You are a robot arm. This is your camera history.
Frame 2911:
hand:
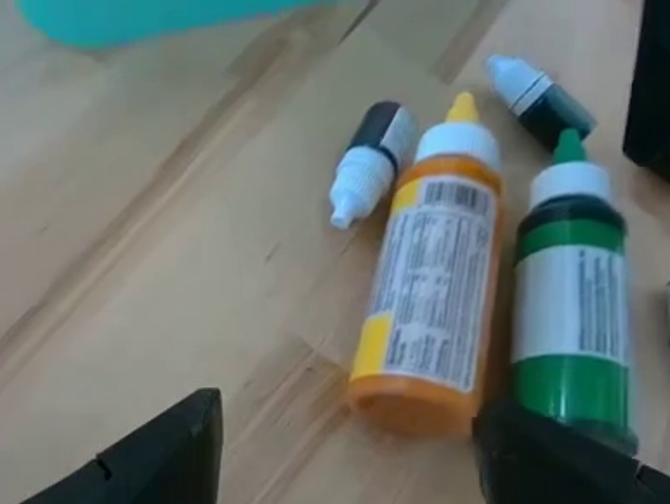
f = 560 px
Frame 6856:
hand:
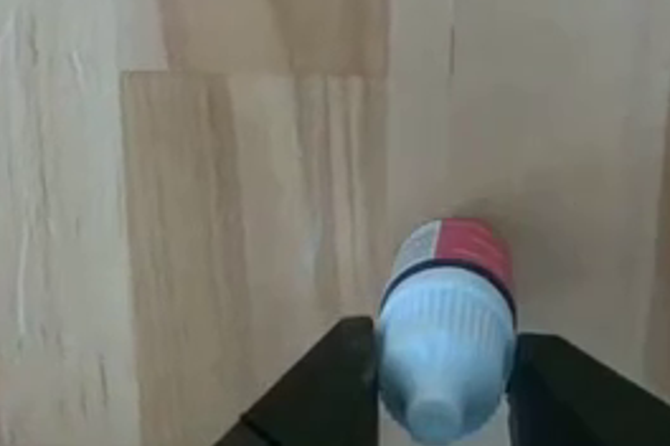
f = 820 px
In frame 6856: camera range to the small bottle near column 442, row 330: 10.0cm
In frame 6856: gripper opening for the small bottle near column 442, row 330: 1.8cm
